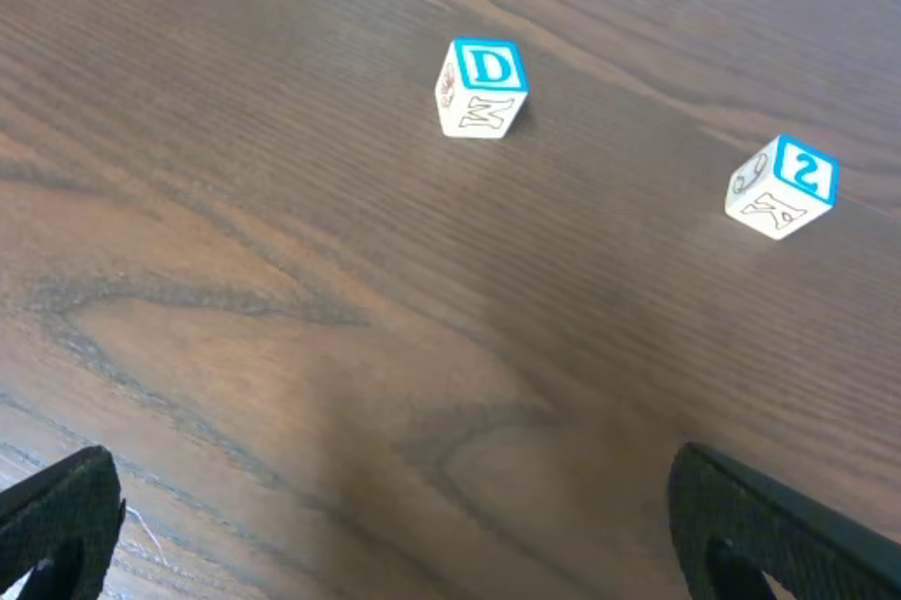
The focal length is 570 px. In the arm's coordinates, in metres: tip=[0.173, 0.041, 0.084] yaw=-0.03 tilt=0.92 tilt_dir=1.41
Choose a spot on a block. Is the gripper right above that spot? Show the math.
Block: pixel (481, 91)
Going straight down, the gripper lands at: (332, 530)
Error right in the picture ≈ 0.050 m
Error up in the picture ≈ 0.166 m
Picture right, in the arm's axes = (cos(yaw), sin(yaw)) = (cos(-0.03), sin(-0.03)) = (1.000, -0.030)
Picture up, in the arm's axes = (-sin(yaw), cos(yaw)) = (0.030, 1.000)
Move = error right × picture right + error up × picture up = 0.050 × (1.000, -0.030) + 0.166 × (0.030, 1.000) = (0.055, 0.165) m
Goal = tip + move = (0.173, 0.041) + (0.055, 0.165) = (0.228, 0.206) m
Length of the move = √(0.055² + 0.165²) = 0.174 m
Lined up (within 0.02 m)? 0.174 ≥ 0.02, so no
